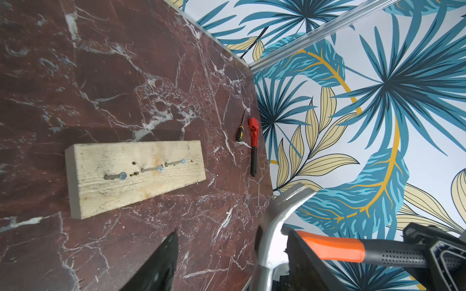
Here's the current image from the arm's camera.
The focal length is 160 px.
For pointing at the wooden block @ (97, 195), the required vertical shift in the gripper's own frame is down.
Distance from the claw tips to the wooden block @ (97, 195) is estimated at 18.6 cm.
